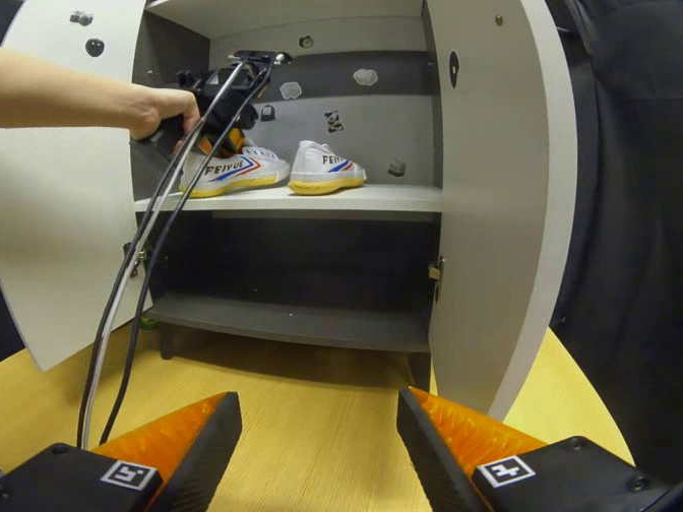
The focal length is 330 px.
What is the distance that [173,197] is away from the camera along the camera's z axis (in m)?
0.43

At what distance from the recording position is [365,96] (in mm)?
573

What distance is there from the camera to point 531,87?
0.354 ft

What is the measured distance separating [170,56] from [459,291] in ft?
2.22

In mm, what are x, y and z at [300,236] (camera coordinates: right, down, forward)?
(-89, -49, 699)

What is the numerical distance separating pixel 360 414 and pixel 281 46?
0.81 meters

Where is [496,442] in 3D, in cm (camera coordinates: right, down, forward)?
(5.5, 7.2, 8.5)

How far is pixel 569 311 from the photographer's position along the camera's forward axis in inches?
34.17

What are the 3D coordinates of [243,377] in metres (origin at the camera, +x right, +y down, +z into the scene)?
(-0.164, 0.237, 0.500)

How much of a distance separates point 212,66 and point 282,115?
0.794ft

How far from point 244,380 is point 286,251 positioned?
338 millimetres

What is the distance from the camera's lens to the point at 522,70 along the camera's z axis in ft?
0.36

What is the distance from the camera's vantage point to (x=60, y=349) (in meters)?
0.29

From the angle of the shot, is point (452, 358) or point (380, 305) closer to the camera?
point (452, 358)

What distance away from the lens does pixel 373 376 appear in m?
0.52

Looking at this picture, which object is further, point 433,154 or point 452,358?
point 433,154

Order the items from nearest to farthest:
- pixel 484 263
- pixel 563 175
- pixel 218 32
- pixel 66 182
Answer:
1. pixel 563 175
2. pixel 484 263
3. pixel 66 182
4. pixel 218 32

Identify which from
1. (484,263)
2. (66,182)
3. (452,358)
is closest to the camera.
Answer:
(484,263)

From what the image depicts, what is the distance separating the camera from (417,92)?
0.55 m

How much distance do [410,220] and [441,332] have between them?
366mm

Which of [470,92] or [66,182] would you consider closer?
[470,92]

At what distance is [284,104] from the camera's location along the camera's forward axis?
60.4 cm

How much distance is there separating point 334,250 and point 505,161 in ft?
1.81
